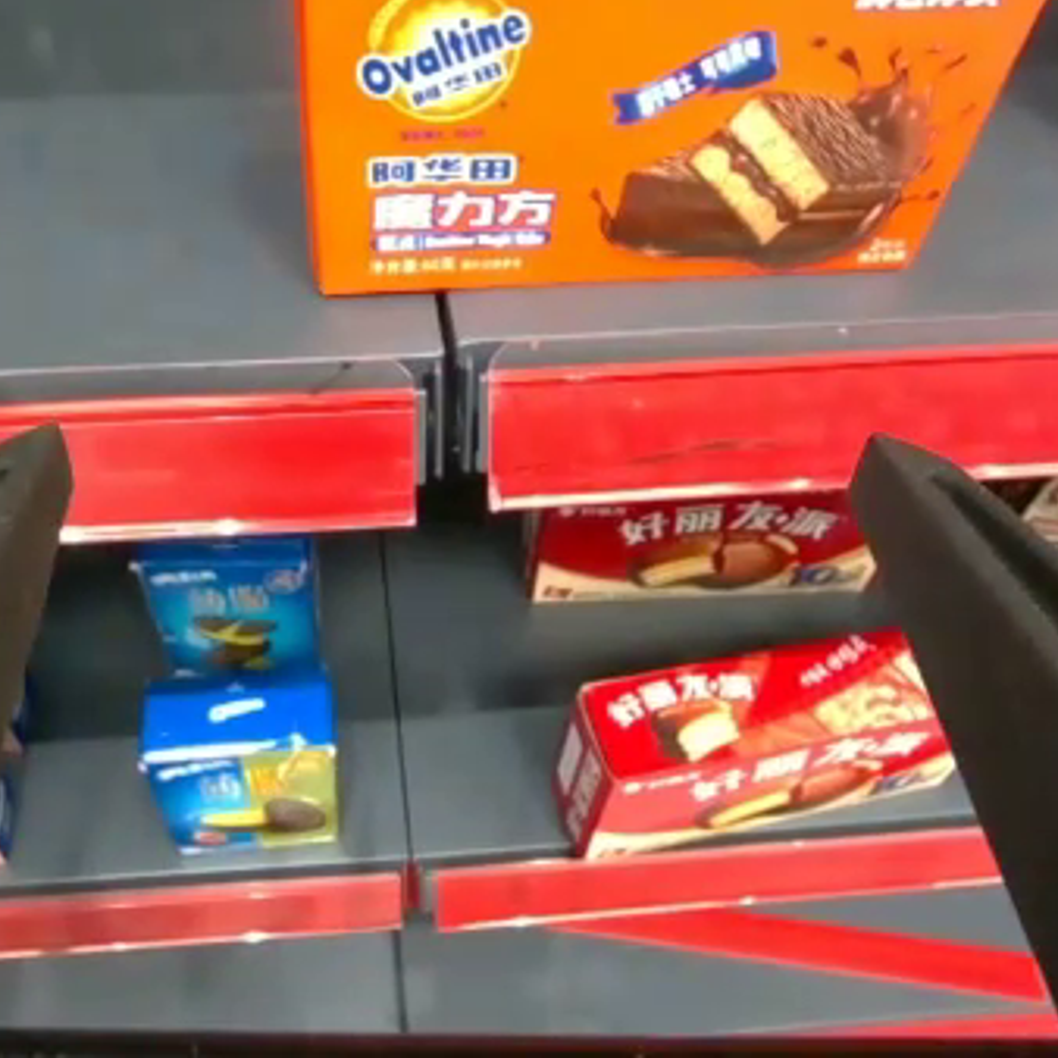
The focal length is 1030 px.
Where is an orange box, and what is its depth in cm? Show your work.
Position in the image: (683, 57)
Edge pixels: (302, 112), (987, 112)
Apparent span = 987 - 302 = 685 px
Real span ~ 17.5 cm
Distance from the camera = focal length * real span / apparent span = 1030 * 17.5 / 685 = 26.3 cm
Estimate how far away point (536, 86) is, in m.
0.257
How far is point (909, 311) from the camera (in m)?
0.295
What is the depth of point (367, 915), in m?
0.572
